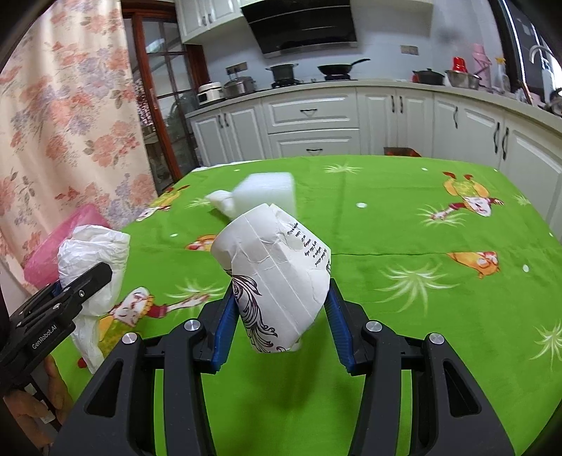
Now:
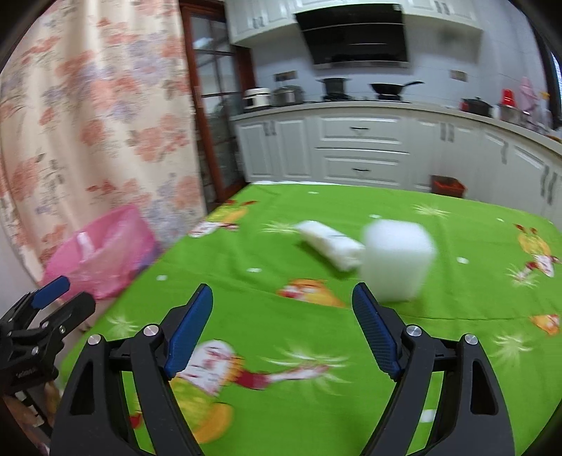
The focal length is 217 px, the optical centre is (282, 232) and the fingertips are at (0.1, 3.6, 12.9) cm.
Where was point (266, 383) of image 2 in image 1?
[166, 313]
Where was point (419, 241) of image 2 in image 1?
[280, 183]
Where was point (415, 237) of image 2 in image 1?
[278, 181]
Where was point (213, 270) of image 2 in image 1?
[145, 241]
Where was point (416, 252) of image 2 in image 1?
[271, 191]
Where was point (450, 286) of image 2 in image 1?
[337, 227]
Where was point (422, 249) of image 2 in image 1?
[280, 189]
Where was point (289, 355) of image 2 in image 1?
[185, 290]
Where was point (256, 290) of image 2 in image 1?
[171, 249]
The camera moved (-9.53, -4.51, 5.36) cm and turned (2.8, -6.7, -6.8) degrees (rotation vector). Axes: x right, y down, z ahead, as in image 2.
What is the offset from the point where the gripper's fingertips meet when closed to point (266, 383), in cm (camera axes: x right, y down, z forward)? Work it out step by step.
Same point in image 1: (166, 313)
Lens distortion: too large to triangulate
Depth by eye ≈ 14.6 cm
Right of the camera ≈ -1.3 cm
Down from the camera ≈ 12.5 cm
From the fingertips = (right, down, depth) - fingertips = (-1.3, 12.5, 14.6) - (0.1, 3.6, 12.9) = (-1.4, 8.9, 1.7) cm
Between the fingers? no
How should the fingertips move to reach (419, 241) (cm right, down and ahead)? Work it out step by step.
Same point in image 1: (280, 183)
Lens distortion: too large to triangulate
Depth by eye ≈ 16.3 cm
Right of the camera ≈ 12.0 cm
Down from the camera ≈ 0.8 cm
From the fingertips = (right, down, depth) - fingertips = (12.0, 0.8, 16.3) - (0.1, 3.6, 12.9) = (11.9, -2.8, 3.4) cm
Between the fingers? no
